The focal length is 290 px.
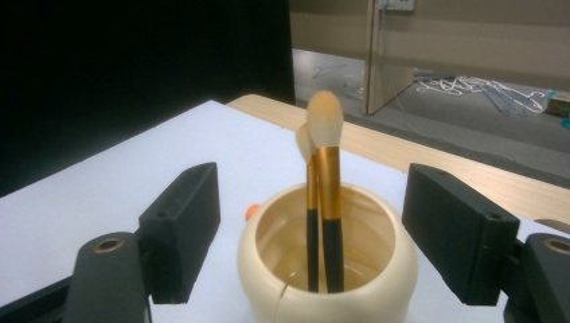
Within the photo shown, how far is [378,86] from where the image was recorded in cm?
173.1

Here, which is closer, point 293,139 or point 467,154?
point 293,139

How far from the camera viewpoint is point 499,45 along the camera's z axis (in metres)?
1.220

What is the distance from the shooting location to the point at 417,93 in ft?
6.524

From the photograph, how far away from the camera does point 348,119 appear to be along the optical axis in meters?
1.814

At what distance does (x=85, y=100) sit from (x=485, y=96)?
2.162m

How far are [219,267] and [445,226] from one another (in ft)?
0.747

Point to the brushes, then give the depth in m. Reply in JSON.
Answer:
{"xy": [323, 202], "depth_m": 0.182}

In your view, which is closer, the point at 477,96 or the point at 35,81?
the point at 35,81

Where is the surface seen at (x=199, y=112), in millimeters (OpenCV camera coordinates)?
(-154, -92, 535)

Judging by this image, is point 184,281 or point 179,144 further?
point 179,144

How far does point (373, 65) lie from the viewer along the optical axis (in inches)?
63.42

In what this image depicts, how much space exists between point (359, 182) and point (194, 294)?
209 millimetres

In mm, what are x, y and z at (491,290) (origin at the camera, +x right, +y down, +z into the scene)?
(51, 31, 71)

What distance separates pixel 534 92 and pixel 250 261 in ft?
7.914

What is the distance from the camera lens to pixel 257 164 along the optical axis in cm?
38.7

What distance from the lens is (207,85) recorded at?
928 millimetres

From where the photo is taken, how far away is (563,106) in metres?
1.576
